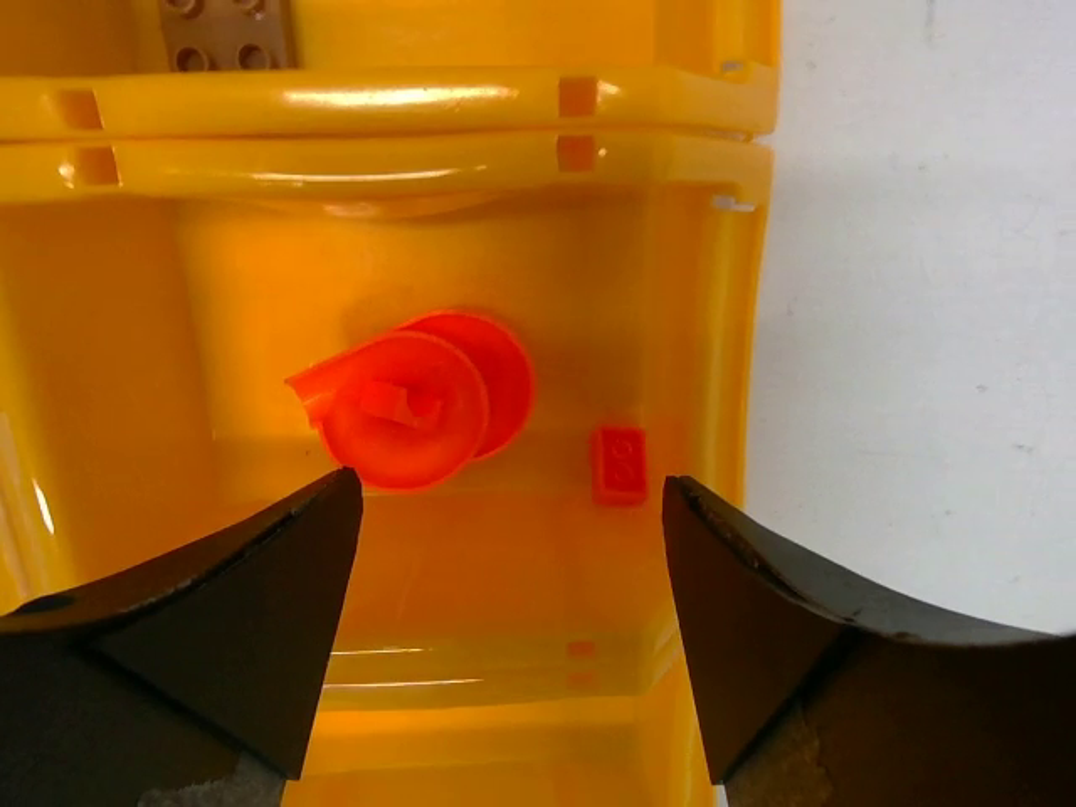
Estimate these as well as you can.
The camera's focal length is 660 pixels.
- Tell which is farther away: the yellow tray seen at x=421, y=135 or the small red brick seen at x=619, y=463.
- The small red brick.
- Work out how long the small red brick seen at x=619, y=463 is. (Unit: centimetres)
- 2.5 cm.
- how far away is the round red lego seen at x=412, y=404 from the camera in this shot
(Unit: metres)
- 0.186 m.
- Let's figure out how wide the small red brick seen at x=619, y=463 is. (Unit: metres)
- 0.017 m.
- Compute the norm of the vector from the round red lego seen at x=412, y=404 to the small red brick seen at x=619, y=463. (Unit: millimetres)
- 69 mm.
